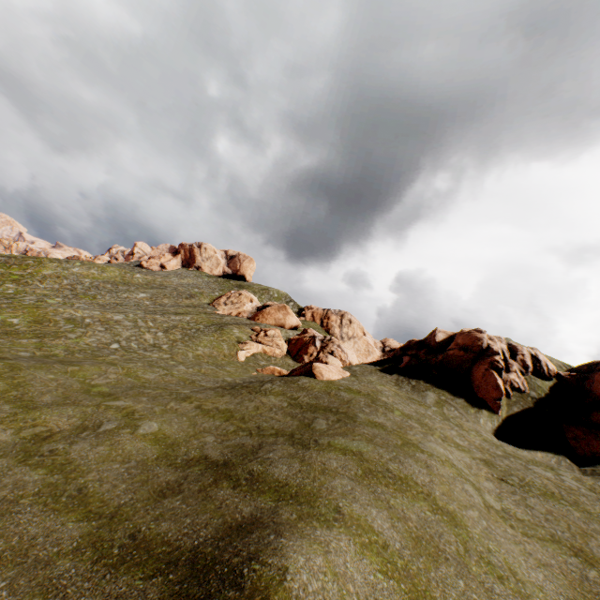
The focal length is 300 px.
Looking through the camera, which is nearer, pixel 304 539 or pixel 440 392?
pixel 304 539

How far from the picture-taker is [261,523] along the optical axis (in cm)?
676

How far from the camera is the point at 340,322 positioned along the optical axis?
250 ft

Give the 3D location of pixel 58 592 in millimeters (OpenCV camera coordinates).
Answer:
(-4133, 5016, 5137)

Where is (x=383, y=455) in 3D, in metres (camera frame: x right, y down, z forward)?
(3.02, 5.59, 10.81)

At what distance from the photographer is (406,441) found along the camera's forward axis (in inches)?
484

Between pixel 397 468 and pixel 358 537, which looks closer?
pixel 358 537

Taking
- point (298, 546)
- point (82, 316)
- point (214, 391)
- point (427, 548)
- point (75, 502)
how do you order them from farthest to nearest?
point (82, 316) > point (214, 391) > point (75, 502) > point (427, 548) > point (298, 546)

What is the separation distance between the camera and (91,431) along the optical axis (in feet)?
38.8

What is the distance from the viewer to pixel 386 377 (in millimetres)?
22109

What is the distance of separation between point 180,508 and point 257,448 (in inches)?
153

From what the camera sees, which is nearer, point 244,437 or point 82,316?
point 244,437

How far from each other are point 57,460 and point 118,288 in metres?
59.2

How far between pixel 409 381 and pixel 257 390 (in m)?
11.0

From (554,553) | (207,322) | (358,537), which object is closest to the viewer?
(358,537)

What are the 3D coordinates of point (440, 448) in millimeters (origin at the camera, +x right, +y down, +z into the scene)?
(5840, 6191, 12500)

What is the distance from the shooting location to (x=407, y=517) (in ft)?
26.0

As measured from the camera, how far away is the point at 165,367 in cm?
2486

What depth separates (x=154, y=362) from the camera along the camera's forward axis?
1035 inches

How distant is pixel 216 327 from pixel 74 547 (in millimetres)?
37405

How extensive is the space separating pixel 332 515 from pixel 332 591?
7.09ft

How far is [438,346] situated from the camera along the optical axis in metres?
25.0

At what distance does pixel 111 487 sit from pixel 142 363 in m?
18.2
